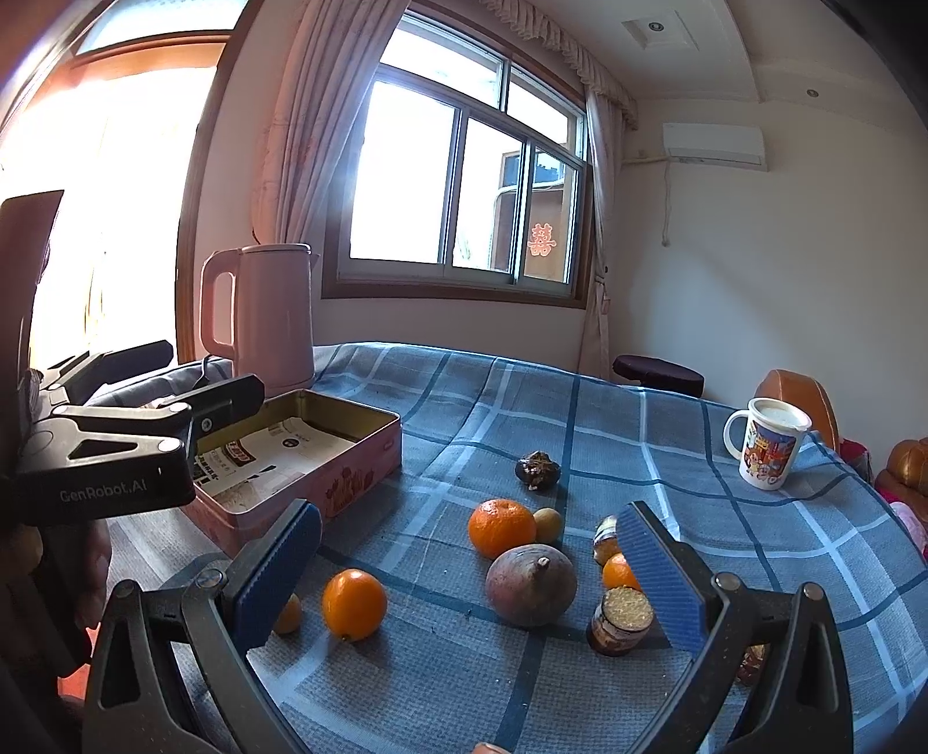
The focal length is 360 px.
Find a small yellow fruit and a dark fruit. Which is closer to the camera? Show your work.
Small yellow fruit: pixel (548, 525), depth ~ 24.6 cm
Dark fruit: pixel (538, 470), depth ~ 31.6 cm
Depths: 24.6 < 31.6
Closer to the camera: small yellow fruit
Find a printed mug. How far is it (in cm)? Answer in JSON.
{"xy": [766, 444], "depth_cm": 31.6}
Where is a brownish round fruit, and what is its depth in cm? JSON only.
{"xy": [531, 586], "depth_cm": 16.2}
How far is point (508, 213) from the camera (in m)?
1.825
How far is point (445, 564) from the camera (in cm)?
22.3
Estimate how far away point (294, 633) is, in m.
0.148
